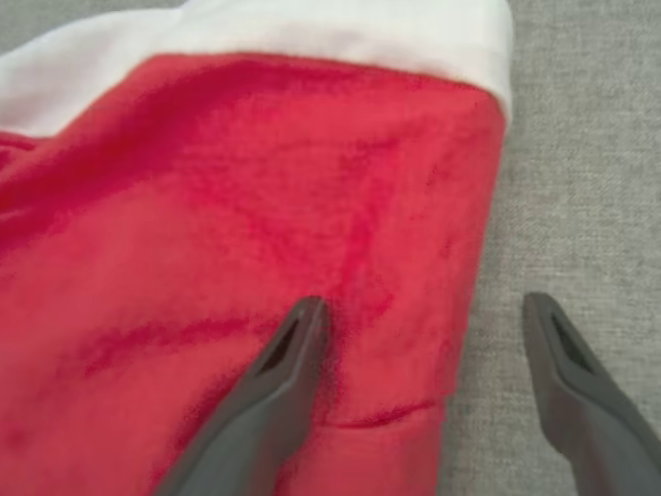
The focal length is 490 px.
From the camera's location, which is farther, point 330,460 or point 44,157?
point 44,157

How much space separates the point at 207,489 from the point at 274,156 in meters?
0.069

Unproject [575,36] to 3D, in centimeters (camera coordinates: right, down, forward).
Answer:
(6.9, -6.0, 13.1)

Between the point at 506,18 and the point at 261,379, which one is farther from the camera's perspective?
the point at 506,18

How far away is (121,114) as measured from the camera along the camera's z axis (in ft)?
0.363

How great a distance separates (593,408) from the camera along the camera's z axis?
0.227 feet

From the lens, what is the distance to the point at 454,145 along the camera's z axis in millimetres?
98

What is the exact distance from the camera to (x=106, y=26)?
0.124 meters

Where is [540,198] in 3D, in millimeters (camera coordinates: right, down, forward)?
(52, -12, 114)

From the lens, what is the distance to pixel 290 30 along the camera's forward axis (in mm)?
105

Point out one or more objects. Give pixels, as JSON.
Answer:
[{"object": "folded shorts", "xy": [120, 263]}]

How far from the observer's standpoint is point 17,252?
4.62 inches

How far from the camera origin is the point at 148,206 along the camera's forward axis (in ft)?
0.383

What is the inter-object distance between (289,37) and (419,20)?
28mm

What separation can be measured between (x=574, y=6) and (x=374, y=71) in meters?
0.077

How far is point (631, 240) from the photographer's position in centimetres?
10.4

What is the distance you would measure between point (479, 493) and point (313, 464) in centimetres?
3.6
